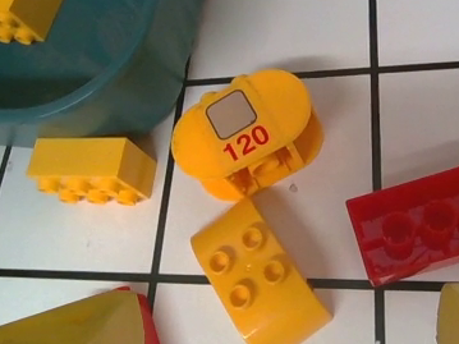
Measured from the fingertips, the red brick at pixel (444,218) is 4.4 in away.
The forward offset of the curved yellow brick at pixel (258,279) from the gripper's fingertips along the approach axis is 3.2 in.
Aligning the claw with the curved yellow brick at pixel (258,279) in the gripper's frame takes 0.4 in left and 2.7 in down.
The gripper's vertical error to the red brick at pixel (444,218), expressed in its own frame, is 1.6 in down.
